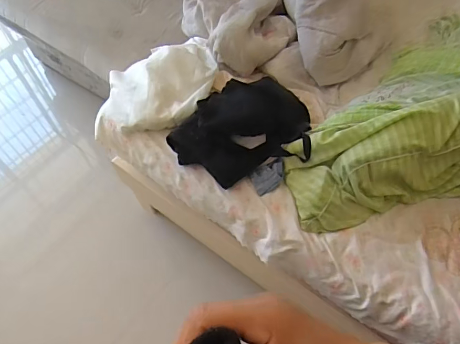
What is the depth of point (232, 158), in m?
0.914
